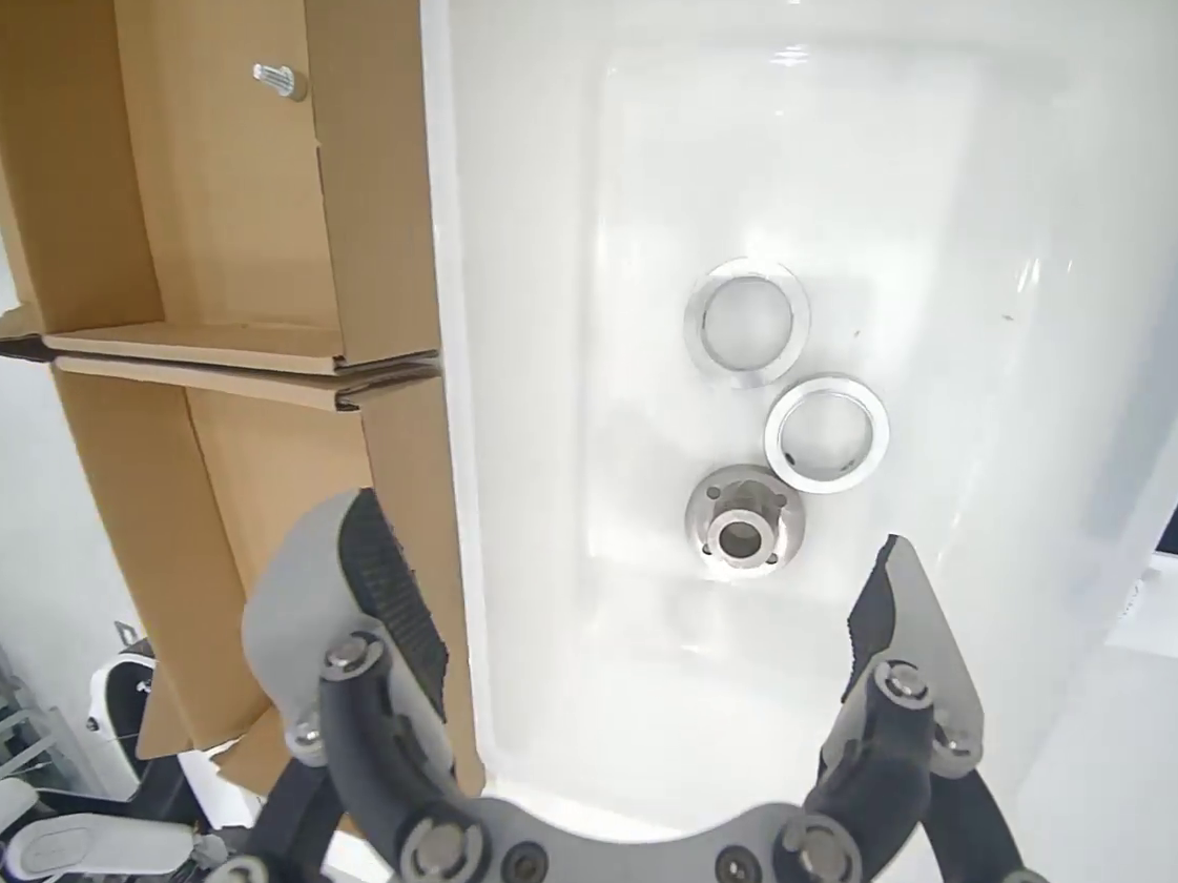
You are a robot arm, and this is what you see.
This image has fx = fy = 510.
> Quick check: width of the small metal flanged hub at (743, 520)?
5.4cm.
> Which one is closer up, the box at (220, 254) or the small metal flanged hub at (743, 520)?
The small metal flanged hub.
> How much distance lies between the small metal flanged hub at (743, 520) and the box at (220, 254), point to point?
32.1cm.
